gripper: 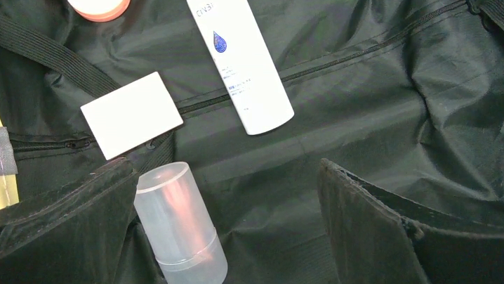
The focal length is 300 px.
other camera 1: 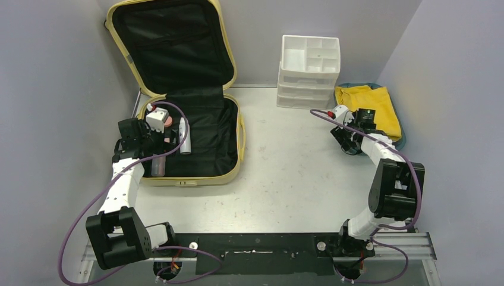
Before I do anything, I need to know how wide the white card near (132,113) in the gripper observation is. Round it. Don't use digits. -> Five centimetres.
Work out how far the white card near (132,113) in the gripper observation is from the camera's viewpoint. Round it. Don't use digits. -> Twenty-seven centimetres.
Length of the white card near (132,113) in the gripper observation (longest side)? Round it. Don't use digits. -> Seven centimetres.
